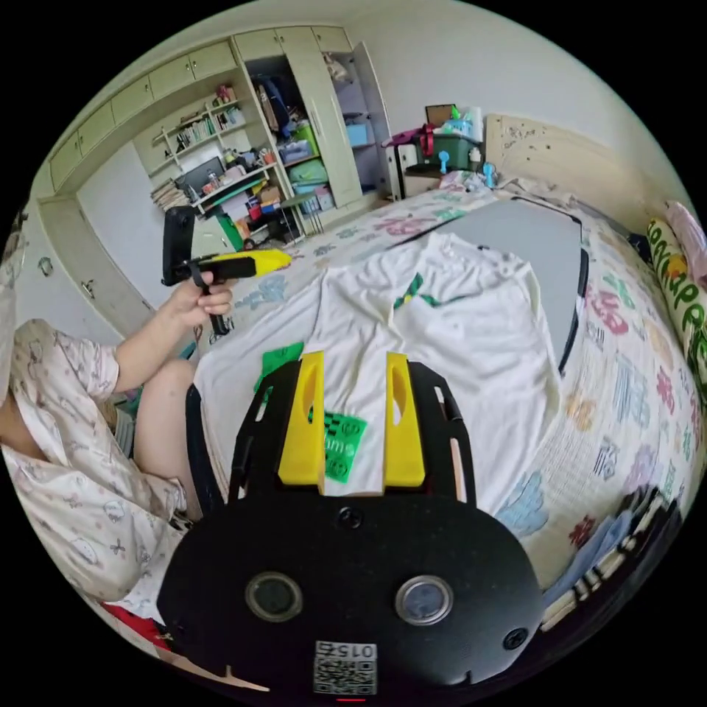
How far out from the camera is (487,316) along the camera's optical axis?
44.6 centimetres

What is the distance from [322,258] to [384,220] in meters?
0.499

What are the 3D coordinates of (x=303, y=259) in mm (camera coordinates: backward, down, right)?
(-902, -474, -225)

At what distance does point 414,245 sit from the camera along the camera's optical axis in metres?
0.705

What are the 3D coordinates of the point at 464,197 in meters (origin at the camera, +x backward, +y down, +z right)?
(-1.121, -1.190, 0.823)

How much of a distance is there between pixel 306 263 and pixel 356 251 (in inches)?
8.98

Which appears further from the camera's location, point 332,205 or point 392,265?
point 332,205

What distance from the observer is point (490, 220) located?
0.796 m

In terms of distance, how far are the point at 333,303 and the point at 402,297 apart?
0.203m

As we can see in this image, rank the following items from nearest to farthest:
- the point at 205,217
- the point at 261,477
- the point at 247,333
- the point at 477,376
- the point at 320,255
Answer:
the point at 261,477, the point at 477,376, the point at 247,333, the point at 320,255, the point at 205,217

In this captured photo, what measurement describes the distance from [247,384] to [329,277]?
0.456 m

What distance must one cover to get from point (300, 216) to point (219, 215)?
1245mm

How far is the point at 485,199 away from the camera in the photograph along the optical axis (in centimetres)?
105.7

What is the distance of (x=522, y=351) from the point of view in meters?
0.369

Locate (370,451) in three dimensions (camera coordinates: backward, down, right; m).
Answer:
(-0.346, 0.159, 0.032)

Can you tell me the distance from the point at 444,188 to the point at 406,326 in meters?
1.863

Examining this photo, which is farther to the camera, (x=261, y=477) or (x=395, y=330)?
(x=395, y=330)

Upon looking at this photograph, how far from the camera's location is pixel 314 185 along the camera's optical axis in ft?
8.343

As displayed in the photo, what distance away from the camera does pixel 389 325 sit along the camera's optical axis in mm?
461

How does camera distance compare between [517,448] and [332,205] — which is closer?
[517,448]

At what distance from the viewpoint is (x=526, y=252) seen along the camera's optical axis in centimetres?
57.6

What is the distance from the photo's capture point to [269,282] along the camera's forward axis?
2.792ft

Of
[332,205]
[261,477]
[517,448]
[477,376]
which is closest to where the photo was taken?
[261,477]
